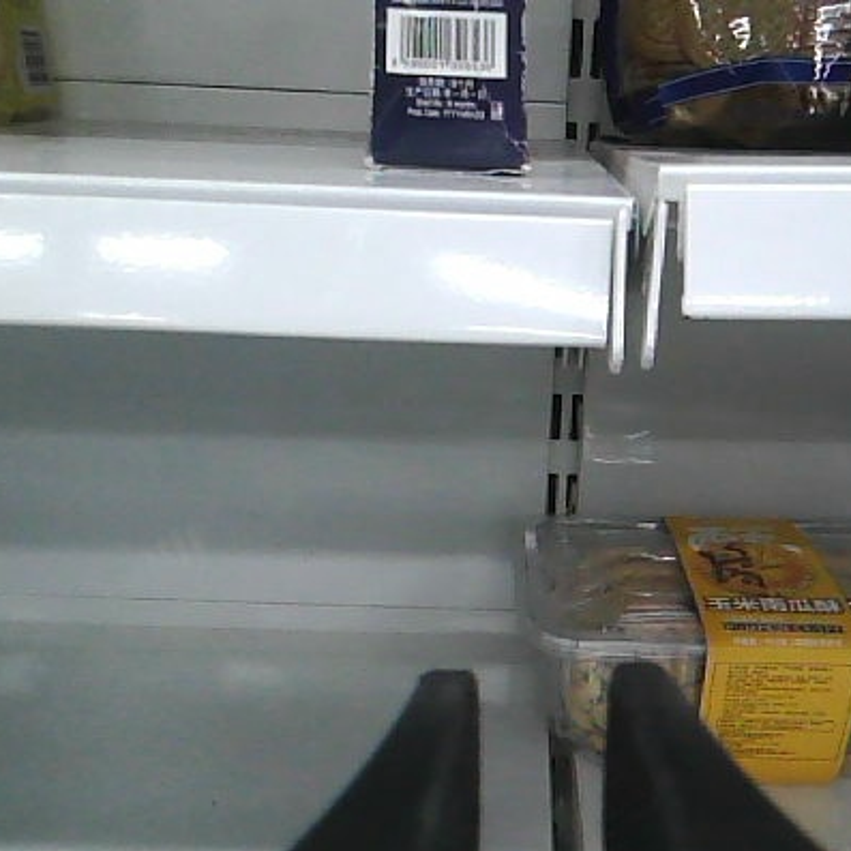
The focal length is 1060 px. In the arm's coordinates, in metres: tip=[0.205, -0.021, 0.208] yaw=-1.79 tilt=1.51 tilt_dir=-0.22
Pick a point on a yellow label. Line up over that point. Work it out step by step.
Yellow label: at (764, 646)
Spot straight below the gripper: below the picture
Offset right in the picture: about 0.114 m
Offset up in the picture: about 0.307 m
Picture right, in the arm's axes = (cos(yaw), sin(yaw)) = (cos(-1.79), sin(-1.79)) = (-0.217, -0.976)
Picture up, in the arm's axes = (-sin(yaw), cos(yaw)) = (0.976, -0.217)
Move = offset right * picture right + offset up * picture up = 0.114 * (-0.217, -0.976) + 0.307 * (0.976, -0.217) = (0.275, -0.178) m
New position = tip + move = (0.205, -0.021) + (0.275, -0.178) = (0.480, -0.199) m
Length of the move = sqrt(0.275^2 + (-0.178)^2) = 0.328 m
Lined up to begin with (within 0.02 m)? 0.328 >= 0.02, so no
